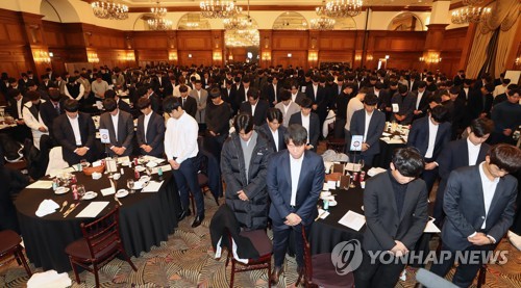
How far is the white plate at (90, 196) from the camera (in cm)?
338.9
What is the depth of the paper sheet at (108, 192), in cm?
349.0
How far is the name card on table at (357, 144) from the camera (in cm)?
391.0
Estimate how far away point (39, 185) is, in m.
3.67
